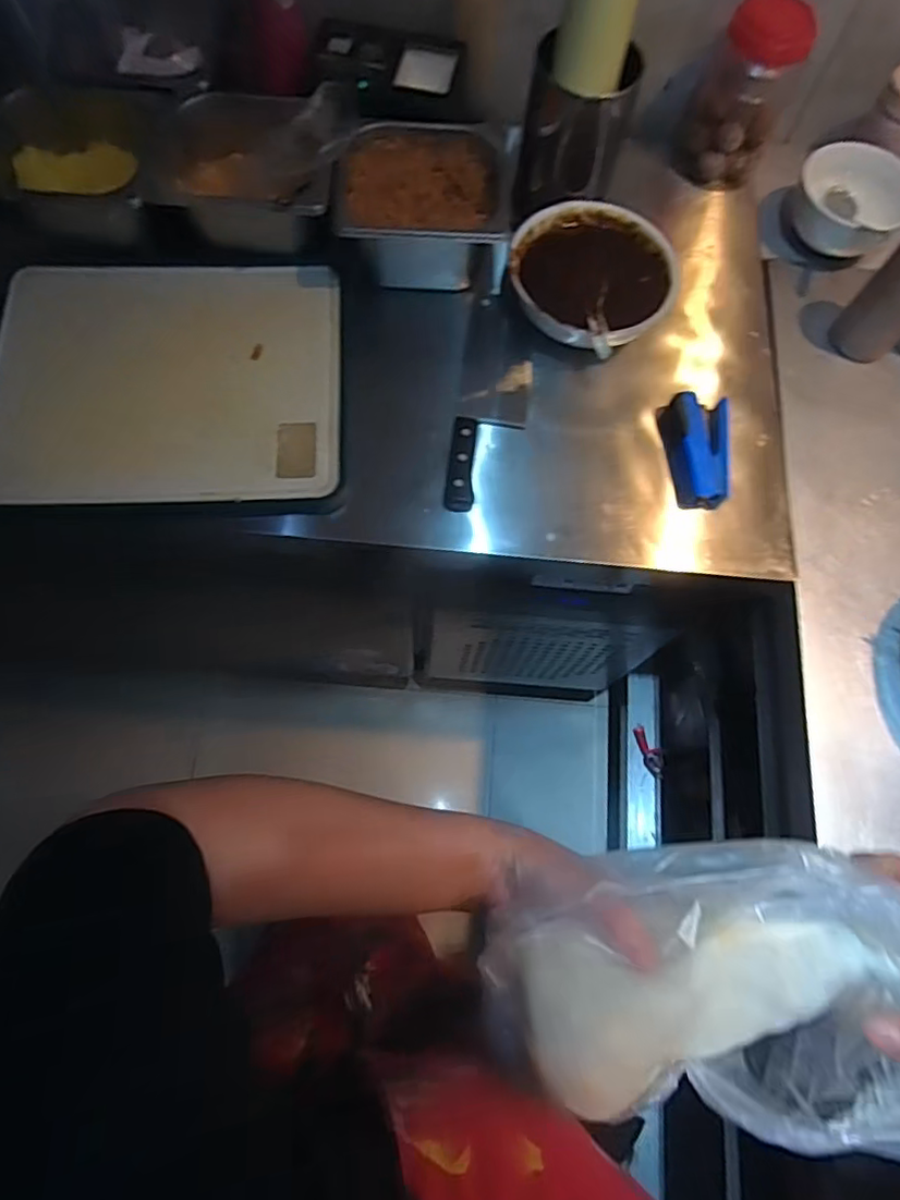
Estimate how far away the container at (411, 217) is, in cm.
70.8
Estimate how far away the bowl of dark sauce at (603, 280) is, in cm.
69.9
